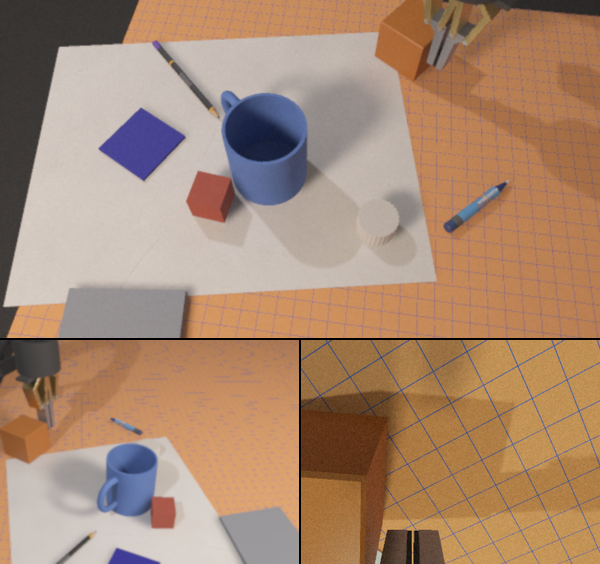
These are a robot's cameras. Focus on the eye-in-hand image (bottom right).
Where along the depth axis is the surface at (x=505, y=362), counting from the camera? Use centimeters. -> Depth: 11.8 centimeters.
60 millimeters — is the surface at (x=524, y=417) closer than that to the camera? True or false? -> false
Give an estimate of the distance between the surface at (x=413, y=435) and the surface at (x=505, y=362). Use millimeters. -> approx 50 millimeters
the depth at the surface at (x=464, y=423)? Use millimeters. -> Close to 127 millimeters.
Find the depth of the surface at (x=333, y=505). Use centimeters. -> About 7.1 centimeters from the camera.
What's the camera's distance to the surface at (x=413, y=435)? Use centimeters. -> 12.7 centimeters, roughly.
